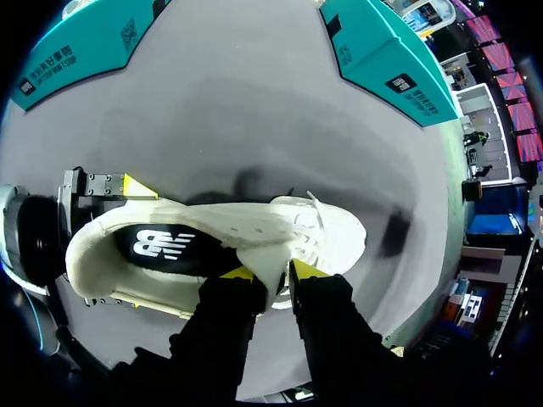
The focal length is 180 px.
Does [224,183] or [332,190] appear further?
[332,190]

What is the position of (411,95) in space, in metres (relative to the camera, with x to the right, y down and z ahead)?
(0.295, -0.217, 0.262)

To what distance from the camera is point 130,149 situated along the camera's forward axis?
15.3 centimetres

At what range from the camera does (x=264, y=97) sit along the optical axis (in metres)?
0.213

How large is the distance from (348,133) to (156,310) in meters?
0.375

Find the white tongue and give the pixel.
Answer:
(270, 253)

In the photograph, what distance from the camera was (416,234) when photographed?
1.095 ft

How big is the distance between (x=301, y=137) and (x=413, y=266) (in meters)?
0.425

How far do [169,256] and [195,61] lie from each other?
0.804 ft

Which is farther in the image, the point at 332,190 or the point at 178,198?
the point at 332,190

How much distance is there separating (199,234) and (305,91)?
238 millimetres

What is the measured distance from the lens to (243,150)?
0.202m

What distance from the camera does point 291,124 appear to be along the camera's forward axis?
225mm

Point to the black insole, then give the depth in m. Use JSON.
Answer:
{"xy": [165, 246], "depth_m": 0.133}

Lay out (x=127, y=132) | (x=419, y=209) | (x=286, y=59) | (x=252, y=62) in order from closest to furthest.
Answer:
(x=127, y=132)
(x=252, y=62)
(x=286, y=59)
(x=419, y=209)

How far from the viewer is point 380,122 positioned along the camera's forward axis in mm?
296

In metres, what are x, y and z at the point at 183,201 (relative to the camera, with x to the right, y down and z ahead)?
(-0.099, 0.007, 0.177)

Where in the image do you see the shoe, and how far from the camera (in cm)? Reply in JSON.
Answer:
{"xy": [331, 229], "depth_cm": 16.8}

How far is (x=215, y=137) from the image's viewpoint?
7.52 inches

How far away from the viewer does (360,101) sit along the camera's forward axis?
278mm
